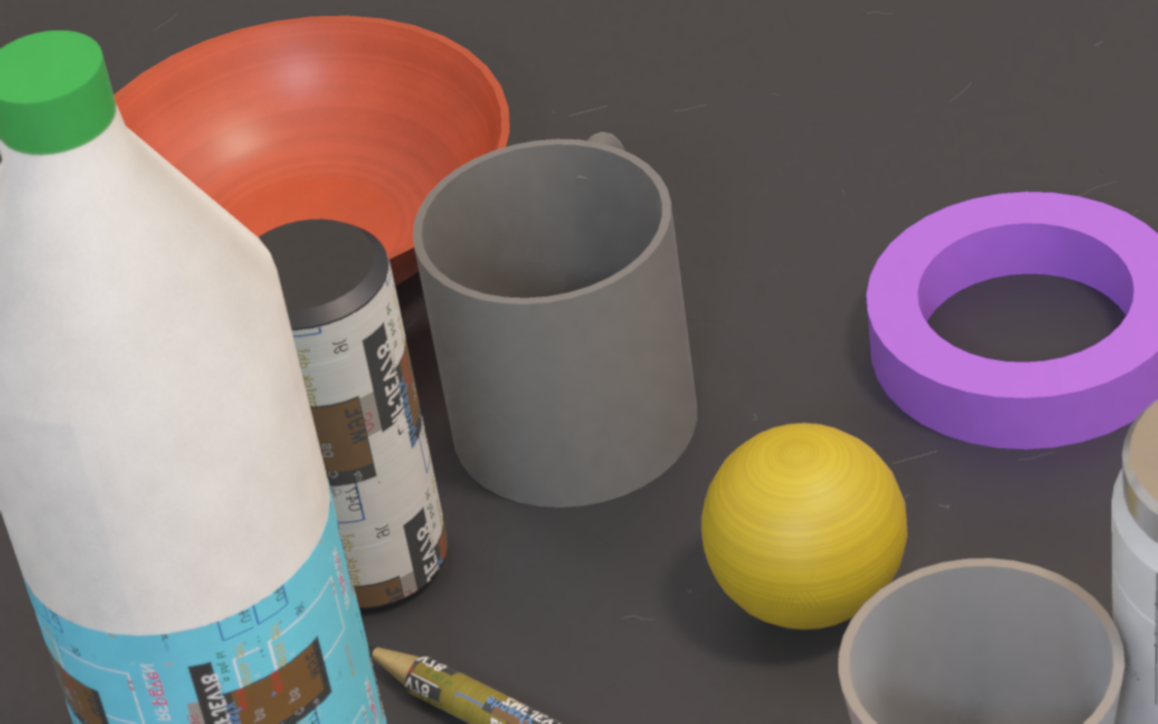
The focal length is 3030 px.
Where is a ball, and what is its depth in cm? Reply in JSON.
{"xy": [803, 526], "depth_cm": 95.1}
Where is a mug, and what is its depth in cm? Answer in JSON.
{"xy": [564, 359], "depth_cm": 100.8}
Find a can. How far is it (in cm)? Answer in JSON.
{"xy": [362, 404], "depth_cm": 96.5}
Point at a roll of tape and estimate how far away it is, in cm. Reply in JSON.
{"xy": [1017, 389], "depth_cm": 103.5}
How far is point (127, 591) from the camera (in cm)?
80.1
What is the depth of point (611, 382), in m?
1.020
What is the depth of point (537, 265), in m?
1.090
